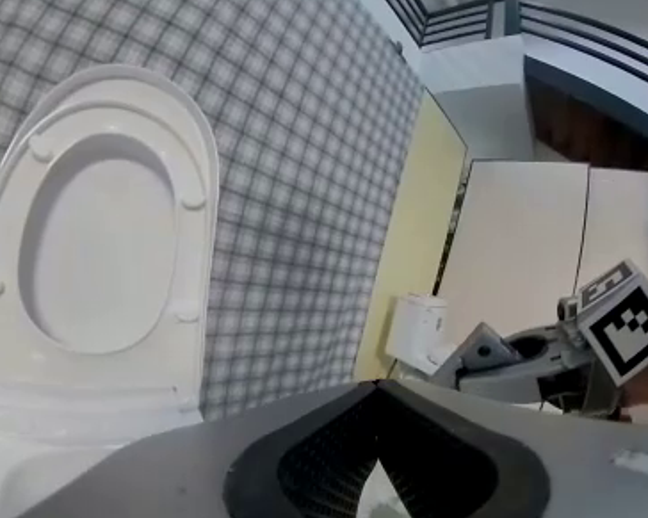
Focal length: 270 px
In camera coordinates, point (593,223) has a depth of 1.106 metres.
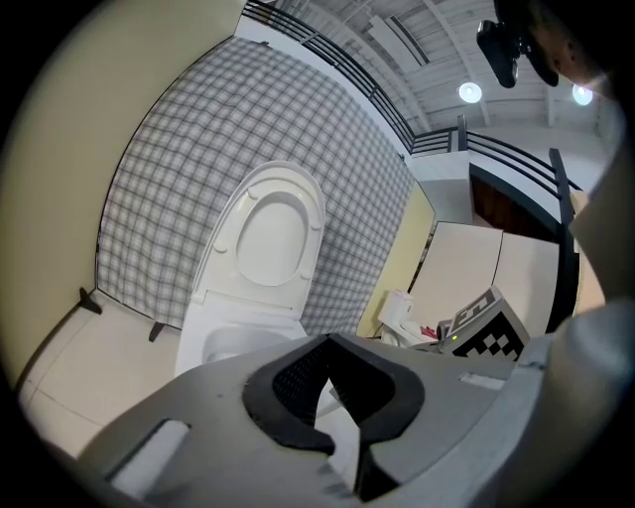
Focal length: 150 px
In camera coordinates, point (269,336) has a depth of 0.416 metres.
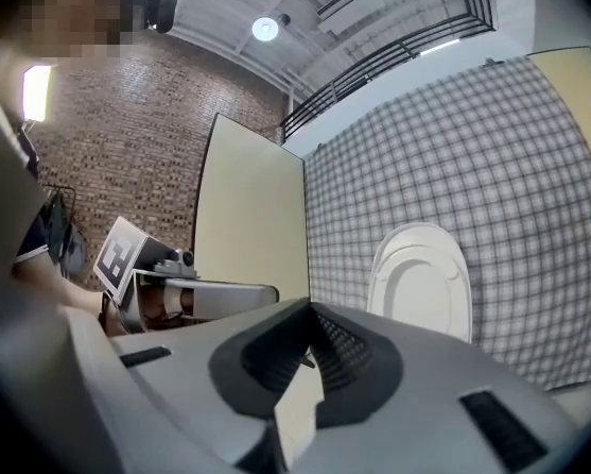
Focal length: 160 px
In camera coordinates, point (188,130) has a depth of 2.031 metres.
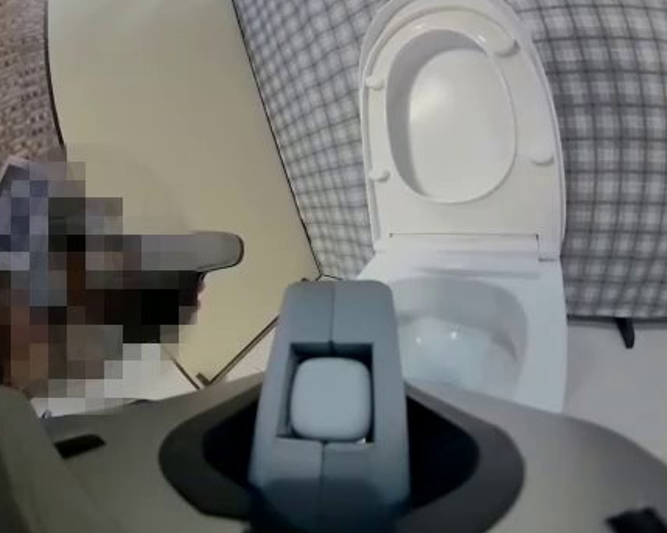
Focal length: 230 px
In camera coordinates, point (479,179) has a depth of 0.376 metres.
